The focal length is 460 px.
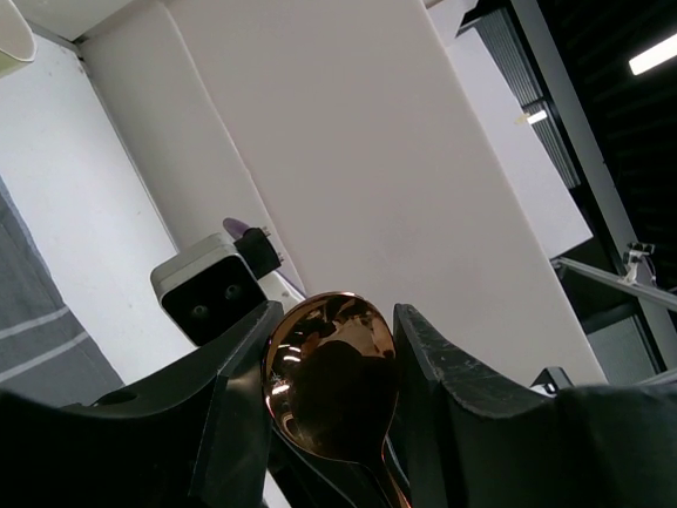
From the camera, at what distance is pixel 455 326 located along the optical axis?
2.528 feet

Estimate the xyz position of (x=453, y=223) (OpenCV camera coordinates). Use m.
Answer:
(0.190, -0.050, 0.752)

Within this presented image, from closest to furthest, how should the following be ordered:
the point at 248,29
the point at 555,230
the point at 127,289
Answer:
the point at 127,289
the point at 248,29
the point at 555,230

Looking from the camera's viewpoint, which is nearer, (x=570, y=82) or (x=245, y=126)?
(x=245, y=126)

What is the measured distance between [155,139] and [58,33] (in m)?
0.200

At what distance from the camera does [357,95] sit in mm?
747

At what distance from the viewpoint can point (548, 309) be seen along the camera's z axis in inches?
29.49

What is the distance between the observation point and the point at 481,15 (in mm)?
3609

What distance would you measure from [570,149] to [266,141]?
358.9cm

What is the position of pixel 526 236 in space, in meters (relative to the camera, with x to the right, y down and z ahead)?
(0.308, -0.029, 0.741)

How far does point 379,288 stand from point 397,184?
17.5 cm

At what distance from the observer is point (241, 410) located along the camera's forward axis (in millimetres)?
88

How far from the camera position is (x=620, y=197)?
3.644 meters

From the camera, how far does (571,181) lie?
12.134ft

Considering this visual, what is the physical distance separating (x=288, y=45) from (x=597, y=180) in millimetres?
3644

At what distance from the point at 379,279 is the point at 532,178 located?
4.848 feet

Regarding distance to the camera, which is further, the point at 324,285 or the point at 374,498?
the point at 324,285

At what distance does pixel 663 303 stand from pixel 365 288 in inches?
41.23

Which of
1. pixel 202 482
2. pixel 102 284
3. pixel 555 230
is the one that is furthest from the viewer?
pixel 555 230

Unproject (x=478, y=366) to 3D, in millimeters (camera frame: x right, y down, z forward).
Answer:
(27, 22, 88)

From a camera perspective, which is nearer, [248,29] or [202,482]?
[202,482]

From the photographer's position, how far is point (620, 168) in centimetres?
358.4

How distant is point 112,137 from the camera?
27.82 inches
